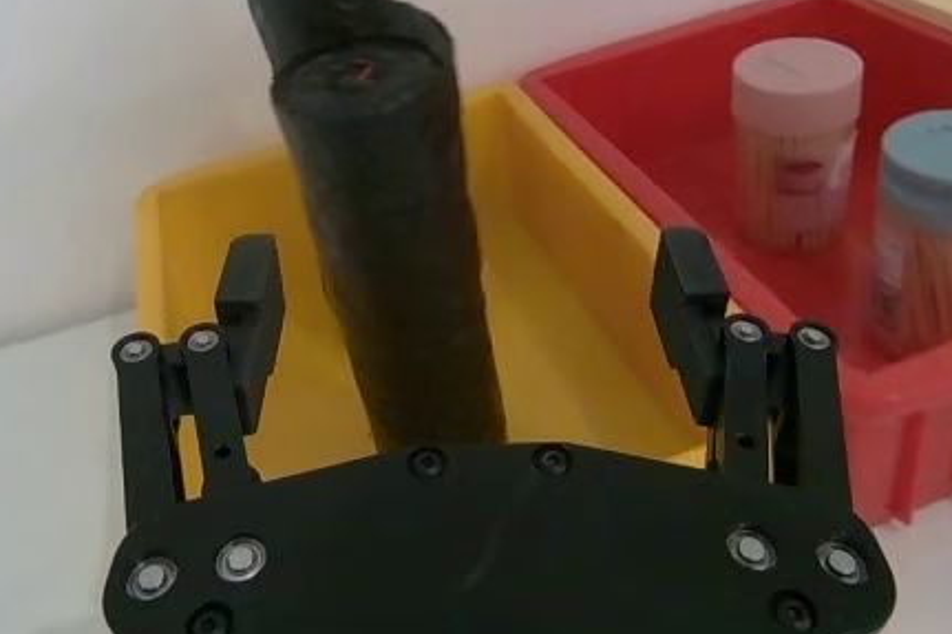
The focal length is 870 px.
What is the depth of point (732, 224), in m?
0.424
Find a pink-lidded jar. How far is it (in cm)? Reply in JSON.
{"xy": [798, 87], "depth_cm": 34.8}
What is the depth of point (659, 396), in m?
0.337
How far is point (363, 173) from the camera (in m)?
0.216
